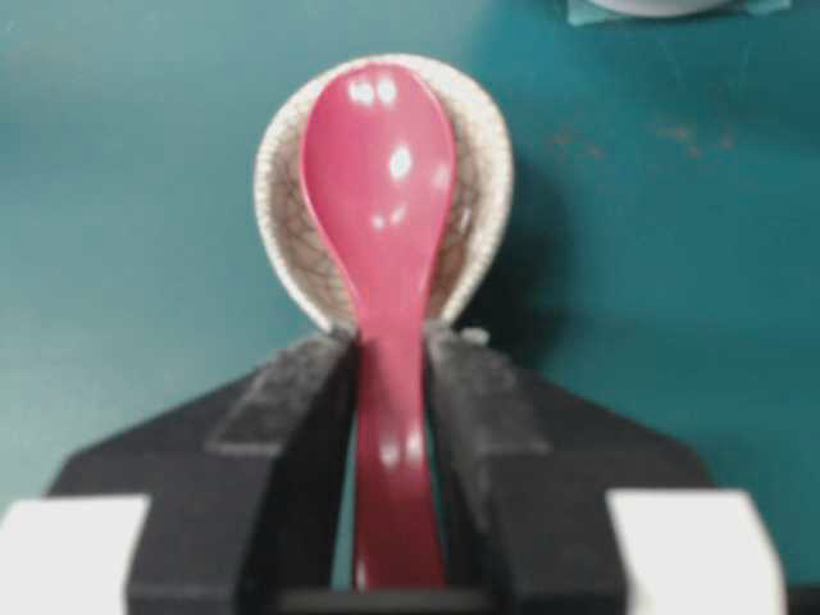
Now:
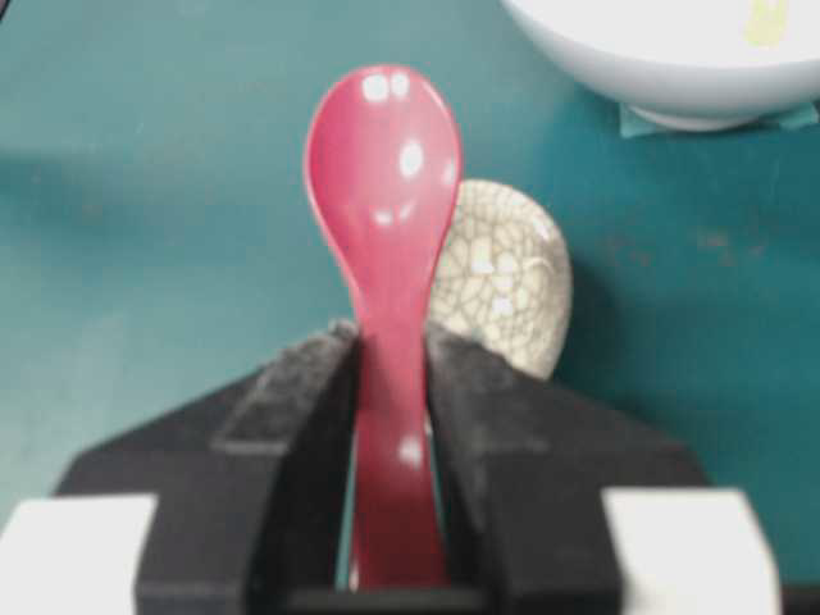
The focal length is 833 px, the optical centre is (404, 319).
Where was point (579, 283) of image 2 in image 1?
[521, 182]
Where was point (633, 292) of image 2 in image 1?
[583, 190]
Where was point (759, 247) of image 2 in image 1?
[728, 139]
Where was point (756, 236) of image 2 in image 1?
[725, 127]
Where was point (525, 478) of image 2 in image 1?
on the gripper
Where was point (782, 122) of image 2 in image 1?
[751, 7]
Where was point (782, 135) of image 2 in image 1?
[751, 20]
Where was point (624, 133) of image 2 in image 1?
[572, 21]
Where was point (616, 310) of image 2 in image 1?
[564, 210]
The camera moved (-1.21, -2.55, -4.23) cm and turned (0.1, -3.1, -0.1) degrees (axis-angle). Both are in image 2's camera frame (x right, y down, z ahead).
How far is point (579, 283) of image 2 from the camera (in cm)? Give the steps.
In image 1: (521, 182)
Lens distortion: small
Without the rotation = (521, 182) rotated by (-0.1, 3.1, 0.1) degrees = (568, 182)
Parallax in y = 182 - 283 = -101 px
Pixels from centre = 182 - 319 = -137 px
Depth = (focal length * move down - pixels from centre * move ahead) / parallax = (833 * (-2.55) - (-137) * (-4.23)) / (-101) = (-2124.15 - 579.51) / (-101) = -2703.66 / (-101) = 26.8 cm
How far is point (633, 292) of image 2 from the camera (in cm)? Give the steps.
In image 1: (583, 190)
Lens distortion: small
Without the rotation = (583, 190) rotated by (-0.1, 3.1, 0.1) degrees = (631, 190)
Parallax in y = 190 - 292 = -102 px
Pixels from centre = 190 - 319 = -129 px
Depth = (focal length * move down - pixels from centre * move ahead) / parallax = (833 * (-2.55) - (-129) * (-4.23)) / (-102) = (-2124.15 - 545.67) / (-102) = -2669.82 / (-102) = 26.2 cm
